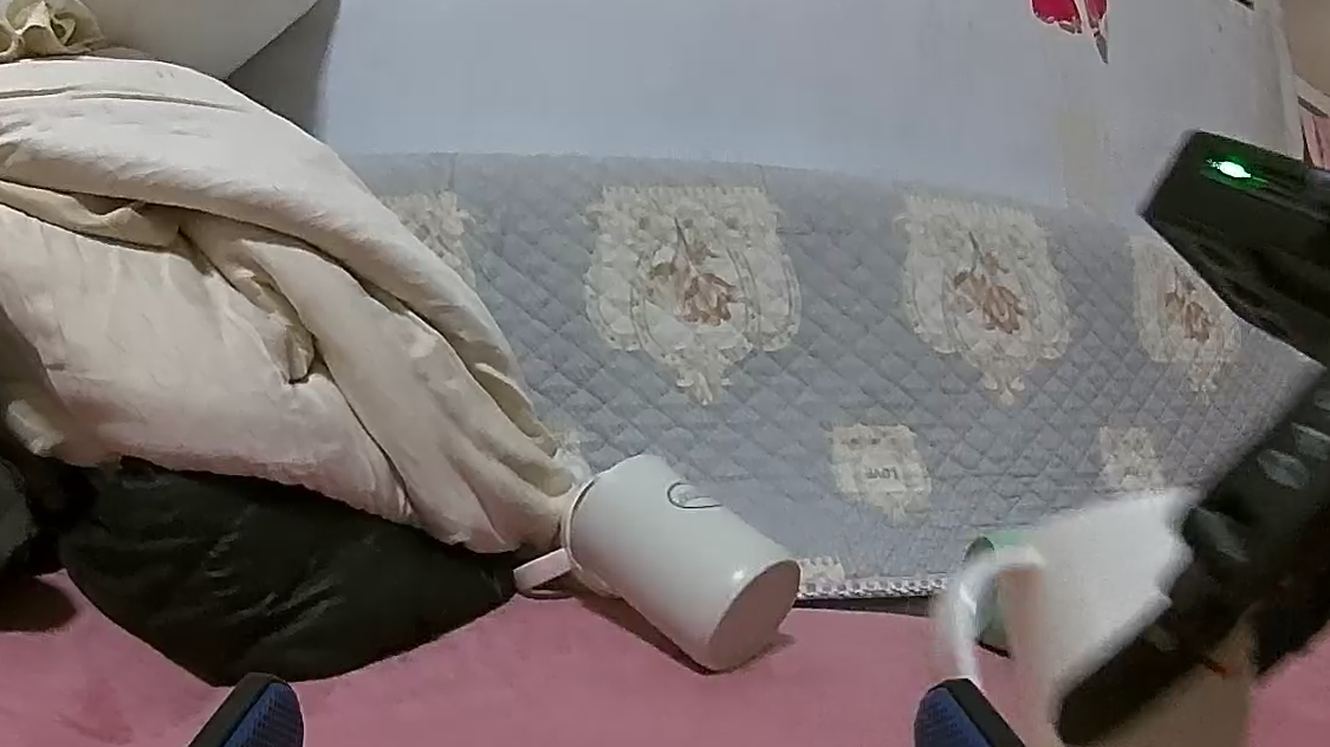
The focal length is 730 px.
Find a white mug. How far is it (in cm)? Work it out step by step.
Pixel: (642, 537)
Edge pixels: (566, 506), (762, 649)
Apparent size = sqrt((762 - 566)^2 + (649 - 506)^2) = 243 px
Real size ≈ 13.4 cm
Depth = focal length * real size / apparent size = 730 * 13.4 / 243 = 40.3 cm
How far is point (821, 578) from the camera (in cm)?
52.5
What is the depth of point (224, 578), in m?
0.30
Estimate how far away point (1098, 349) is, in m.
0.60
